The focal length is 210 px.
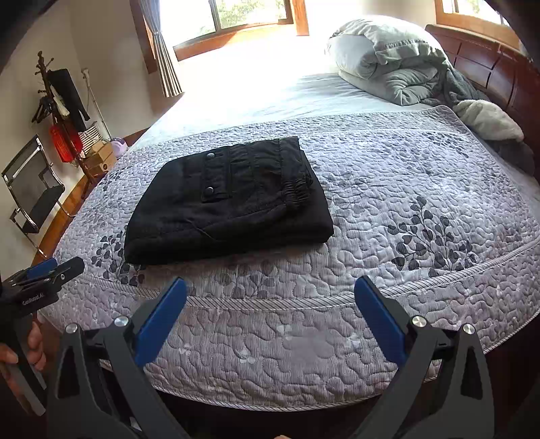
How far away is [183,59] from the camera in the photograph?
1426 mm

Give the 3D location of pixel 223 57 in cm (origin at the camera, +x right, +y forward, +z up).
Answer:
(-45.6, 144.4, 153.3)

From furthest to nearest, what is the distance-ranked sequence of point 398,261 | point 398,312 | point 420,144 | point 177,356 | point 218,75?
point 218,75 → point 420,144 → point 398,261 → point 177,356 → point 398,312

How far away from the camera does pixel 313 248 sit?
301mm

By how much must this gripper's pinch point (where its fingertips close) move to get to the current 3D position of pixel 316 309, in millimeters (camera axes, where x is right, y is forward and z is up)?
(56, 117, -77)

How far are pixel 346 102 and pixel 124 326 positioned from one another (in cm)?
94.3

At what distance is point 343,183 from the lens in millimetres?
389

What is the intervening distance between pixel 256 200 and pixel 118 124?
2757mm

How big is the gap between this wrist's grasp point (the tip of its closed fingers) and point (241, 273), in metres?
0.176

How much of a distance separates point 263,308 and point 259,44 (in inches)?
80.19

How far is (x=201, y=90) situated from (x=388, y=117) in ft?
4.624

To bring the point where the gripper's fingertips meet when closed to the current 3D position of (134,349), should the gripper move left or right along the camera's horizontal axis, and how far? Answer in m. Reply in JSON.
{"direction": "left", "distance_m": 0.056}

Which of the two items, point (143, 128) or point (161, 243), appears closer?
point (161, 243)

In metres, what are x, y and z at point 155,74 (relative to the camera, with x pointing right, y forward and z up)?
(-1.227, 1.497, 1.545)

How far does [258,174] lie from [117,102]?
2614 millimetres

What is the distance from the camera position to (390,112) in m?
0.614

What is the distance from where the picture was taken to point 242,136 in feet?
2.050

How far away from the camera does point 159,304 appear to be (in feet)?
0.279

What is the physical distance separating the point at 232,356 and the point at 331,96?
1.026m

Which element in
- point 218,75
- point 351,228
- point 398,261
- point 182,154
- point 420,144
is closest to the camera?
point 398,261

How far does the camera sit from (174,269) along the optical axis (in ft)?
1.009

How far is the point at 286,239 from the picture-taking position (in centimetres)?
28.7

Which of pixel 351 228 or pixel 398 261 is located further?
pixel 351 228

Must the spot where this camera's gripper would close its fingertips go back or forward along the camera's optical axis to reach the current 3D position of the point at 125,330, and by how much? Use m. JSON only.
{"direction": "back", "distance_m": 0.069}

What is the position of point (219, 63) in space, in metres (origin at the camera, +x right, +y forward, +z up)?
(-0.496, 1.490, 1.489)

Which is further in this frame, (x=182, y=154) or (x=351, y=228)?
(x=182, y=154)

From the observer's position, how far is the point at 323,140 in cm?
52.8
